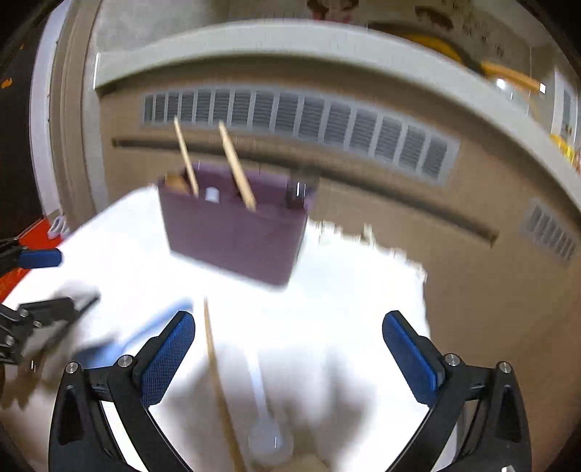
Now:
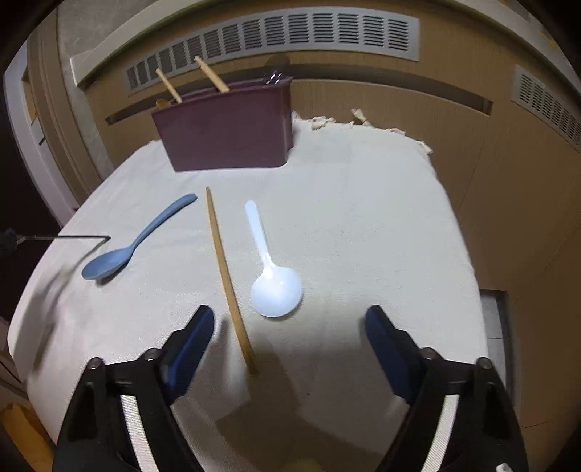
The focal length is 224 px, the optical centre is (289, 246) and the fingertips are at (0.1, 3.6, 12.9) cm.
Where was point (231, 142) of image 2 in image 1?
[236, 253]
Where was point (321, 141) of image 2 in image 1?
[326, 257]
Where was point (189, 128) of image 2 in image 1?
[196, 220]
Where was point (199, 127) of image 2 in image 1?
[207, 224]
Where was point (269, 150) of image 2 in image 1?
[273, 272]
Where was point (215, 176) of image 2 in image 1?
[213, 277]
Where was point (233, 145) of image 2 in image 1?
[238, 256]
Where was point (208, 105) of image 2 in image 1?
[220, 212]
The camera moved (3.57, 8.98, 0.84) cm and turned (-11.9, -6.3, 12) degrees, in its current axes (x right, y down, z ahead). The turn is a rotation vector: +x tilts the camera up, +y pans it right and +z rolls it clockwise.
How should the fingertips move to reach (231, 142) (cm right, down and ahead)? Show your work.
In image 1: (236, 253)
Lens distortion: too large to triangulate
Depth by eye ≈ 24.4 cm
Right of the camera ≈ -7.0 cm
Down from the camera ≈ -12.5 cm
Offset = (right, down, depth) − fingertips = (-7.0, -12.5, 24.4) − (0.1, 3.6, 12.9) = (-7.1, -16.1, 11.5) cm
Would closing now pinch that exact spot? no
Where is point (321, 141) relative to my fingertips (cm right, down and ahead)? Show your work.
In image 1: (326, 257)
Lens distortion: too large to triangulate
Depth by eye ≈ 30.3 cm
Right of the camera ≈ 4.7 cm
Down from the camera ≈ -15.5 cm
Offset = (right, down, depth) − fingertips = (4.7, -15.5, 30.3) − (0.1, 3.6, 12.9) = (4.6, -19.1, 17.4) cm
Would closing now pinch that exact spot? no
